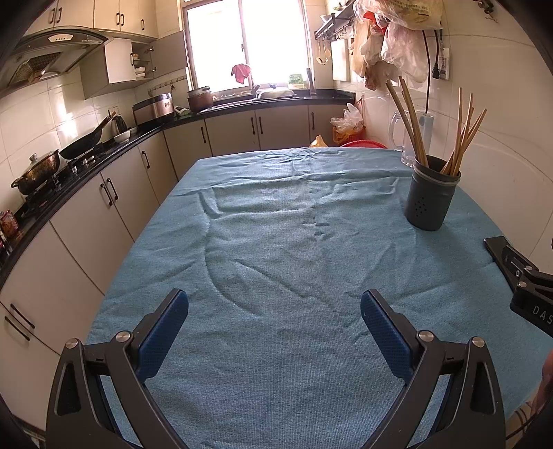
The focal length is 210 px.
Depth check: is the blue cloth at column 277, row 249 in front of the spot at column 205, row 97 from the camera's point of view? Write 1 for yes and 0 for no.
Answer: 1
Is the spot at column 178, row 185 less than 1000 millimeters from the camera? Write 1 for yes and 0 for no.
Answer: 1
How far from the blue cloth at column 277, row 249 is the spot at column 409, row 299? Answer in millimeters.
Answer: 178 millimeters
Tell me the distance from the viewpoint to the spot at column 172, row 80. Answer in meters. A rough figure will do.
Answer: 1.49 meters
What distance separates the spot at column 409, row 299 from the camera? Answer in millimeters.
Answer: 194 millimeters
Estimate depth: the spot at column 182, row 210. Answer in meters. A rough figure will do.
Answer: 0.38 meters
